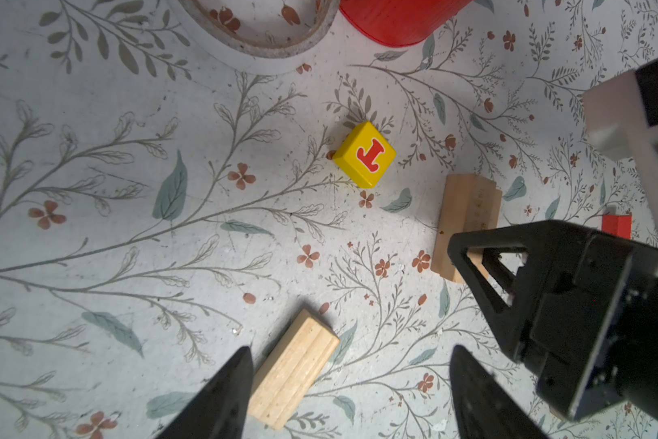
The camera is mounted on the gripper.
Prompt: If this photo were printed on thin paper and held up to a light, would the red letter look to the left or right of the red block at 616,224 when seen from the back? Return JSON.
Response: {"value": "right"}

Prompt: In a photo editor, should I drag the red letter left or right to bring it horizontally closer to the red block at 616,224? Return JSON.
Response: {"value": "right"}

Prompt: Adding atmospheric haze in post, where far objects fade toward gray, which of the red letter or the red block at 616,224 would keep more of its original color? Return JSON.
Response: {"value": "the red letter"}

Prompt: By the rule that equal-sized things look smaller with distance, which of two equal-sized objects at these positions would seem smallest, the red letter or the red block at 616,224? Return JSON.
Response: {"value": "the red block"}

